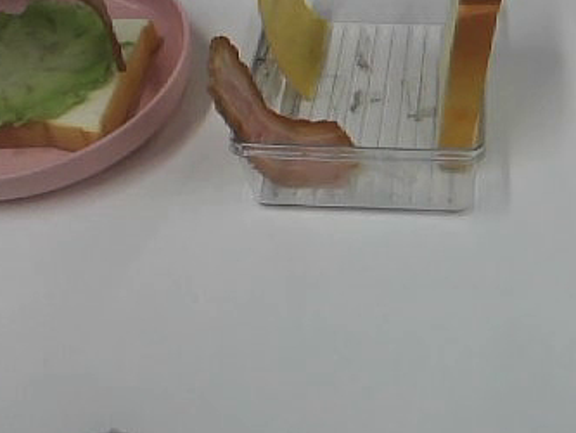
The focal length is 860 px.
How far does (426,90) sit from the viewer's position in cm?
53.8

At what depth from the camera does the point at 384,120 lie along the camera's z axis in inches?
20.64

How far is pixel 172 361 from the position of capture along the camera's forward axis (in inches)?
16.74

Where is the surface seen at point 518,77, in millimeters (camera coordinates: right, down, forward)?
(145, -88, 537)

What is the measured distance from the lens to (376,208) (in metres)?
0.476

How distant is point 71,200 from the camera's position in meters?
0.509

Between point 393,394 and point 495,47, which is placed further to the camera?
point 495,47

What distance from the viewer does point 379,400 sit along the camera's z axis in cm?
39.4

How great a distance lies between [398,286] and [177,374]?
117mm

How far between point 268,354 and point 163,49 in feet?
0.800

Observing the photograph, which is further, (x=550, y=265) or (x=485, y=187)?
(x=485, y=187)

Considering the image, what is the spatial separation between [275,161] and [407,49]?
0.160m

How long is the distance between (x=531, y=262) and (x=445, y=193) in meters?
0.061

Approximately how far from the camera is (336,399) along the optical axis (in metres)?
0.398

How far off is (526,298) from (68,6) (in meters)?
0.350

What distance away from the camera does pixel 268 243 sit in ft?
1.538

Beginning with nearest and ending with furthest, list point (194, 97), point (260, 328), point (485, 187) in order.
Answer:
point (260, 328), point (485, 187), point (194, 97)

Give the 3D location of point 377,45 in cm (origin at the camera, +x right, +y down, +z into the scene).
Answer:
(6.0, -11.2, 57.4)

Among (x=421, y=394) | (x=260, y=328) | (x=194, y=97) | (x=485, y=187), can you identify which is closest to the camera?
(x=421, y=394)

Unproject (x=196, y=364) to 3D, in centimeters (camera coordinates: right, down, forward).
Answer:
(-4.4, 7.1, 42.2)

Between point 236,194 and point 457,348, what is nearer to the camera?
point 457,348

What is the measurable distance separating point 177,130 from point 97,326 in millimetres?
144

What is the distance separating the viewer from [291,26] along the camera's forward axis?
53.6cm
